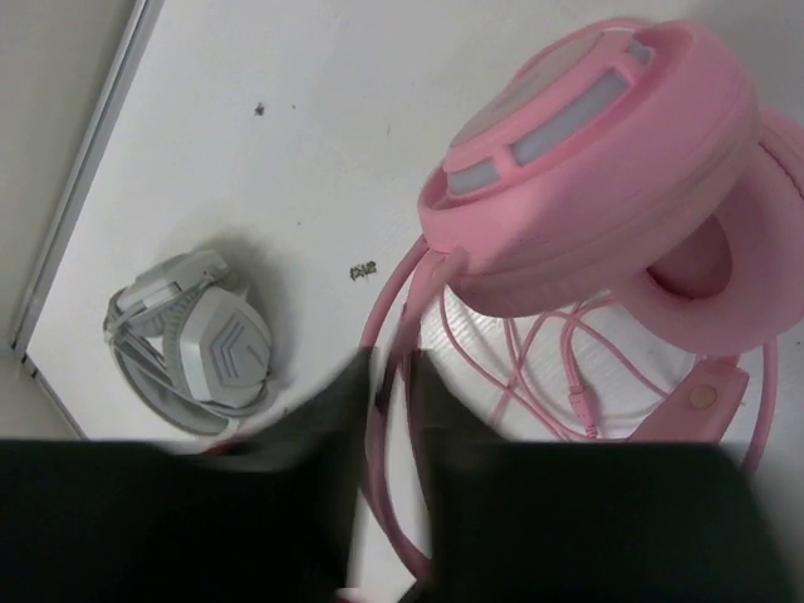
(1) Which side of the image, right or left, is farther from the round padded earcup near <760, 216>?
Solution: left
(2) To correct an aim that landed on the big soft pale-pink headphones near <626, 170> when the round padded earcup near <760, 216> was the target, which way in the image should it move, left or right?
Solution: right
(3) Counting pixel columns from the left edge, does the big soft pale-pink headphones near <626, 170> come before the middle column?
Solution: no
